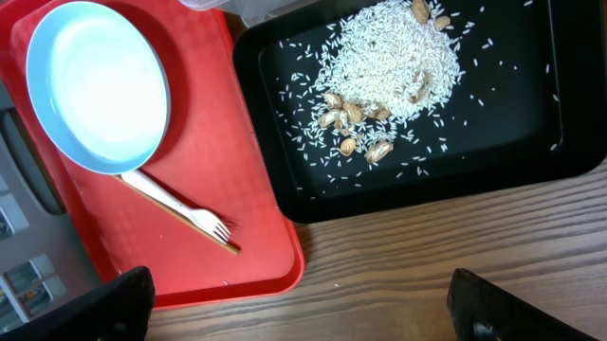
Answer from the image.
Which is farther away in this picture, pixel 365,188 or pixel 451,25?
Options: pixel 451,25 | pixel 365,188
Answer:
pixel 365,188
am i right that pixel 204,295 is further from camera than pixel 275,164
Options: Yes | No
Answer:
Yes
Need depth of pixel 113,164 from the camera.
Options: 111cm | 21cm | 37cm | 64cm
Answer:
37cm
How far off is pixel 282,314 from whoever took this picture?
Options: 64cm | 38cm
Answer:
38cm
